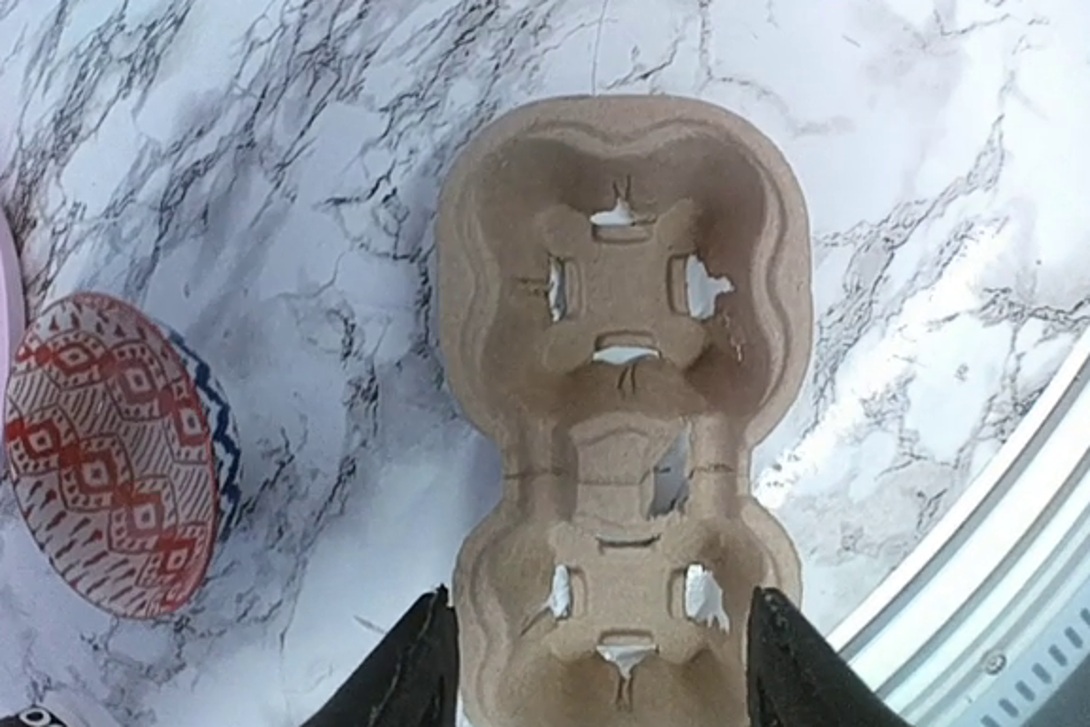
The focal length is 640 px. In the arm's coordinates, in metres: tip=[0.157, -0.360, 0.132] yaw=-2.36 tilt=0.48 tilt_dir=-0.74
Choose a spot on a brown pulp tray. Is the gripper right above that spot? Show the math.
Brown pulp tray: pixel (603, 599)
Where the gripper would land: (609, 496)
Offset right in the image ≈ -0.003 m
Offset up in the image ≈ -0.052 m
Image right, in the arm's axes = (cos(yaw), sin(yaw)) = (cos(-2.36), sin(-2.36)) = (-0.710, -0.704)
Image up, in the arm's axes = (-sin(yaw), cos(yaw)) = (0.704, -0.710)
Move = offset right * image right + offset up * image up = -0.003 * (-0.710, -0.704) + (-0.052) * (0.704, -0.710) = (-0.034, 0.039) m
Goal = tip + move = (0.157, -0.360) + (-0.034, 0.039) = (0.123, -0.321) m
Distance to move = sqrt((-0.034)^2 + 0.039^2) = 0.052 m
Lined up (within 0.02 m)? 0.052 >= 0.02, so no
